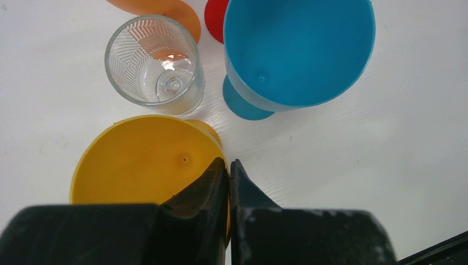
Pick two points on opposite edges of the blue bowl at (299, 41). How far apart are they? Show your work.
Real span: about 7.8 cm
Edge pixels: (225, 59), (368, 59)
Span in the image = 368 - 225 = 143 px
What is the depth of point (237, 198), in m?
0.084
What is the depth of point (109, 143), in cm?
13.5
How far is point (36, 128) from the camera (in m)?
0.274
